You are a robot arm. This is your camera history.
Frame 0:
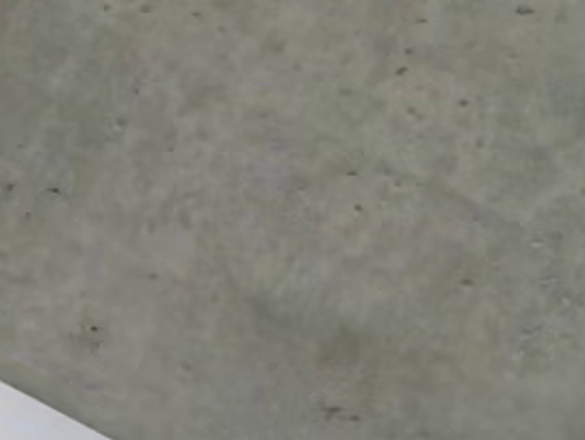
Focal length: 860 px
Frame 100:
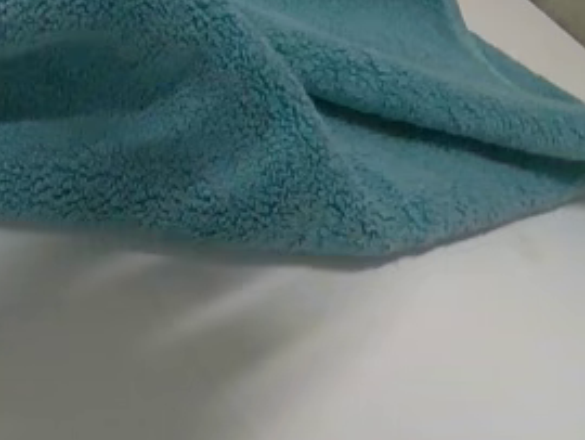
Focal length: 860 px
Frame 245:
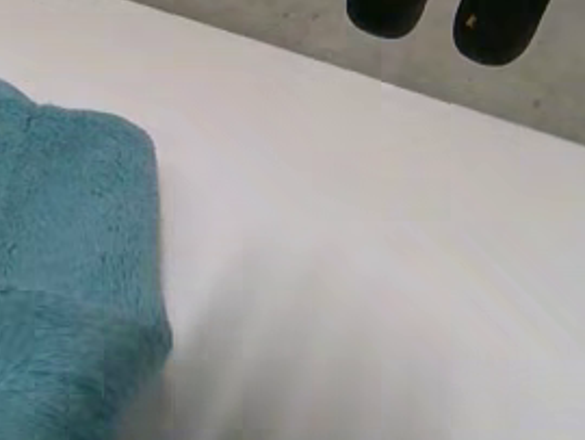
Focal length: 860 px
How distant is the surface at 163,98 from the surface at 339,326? 199 mm
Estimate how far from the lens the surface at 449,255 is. 497 mm
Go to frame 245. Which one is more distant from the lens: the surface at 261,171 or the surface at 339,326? the surface at 261,171
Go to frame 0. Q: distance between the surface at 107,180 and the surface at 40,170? 57 mm
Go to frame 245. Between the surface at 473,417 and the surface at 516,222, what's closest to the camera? the surface at 473,417
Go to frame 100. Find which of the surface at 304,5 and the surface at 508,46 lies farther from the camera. the surface at 508,46
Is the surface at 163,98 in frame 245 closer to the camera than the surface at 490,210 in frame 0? yep
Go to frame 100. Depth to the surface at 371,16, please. 399 mm
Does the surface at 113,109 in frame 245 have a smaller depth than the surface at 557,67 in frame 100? yep
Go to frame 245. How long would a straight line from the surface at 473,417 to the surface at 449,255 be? 114 mm
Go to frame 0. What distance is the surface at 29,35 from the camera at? 655 mm
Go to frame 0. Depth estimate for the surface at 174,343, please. 692 mm
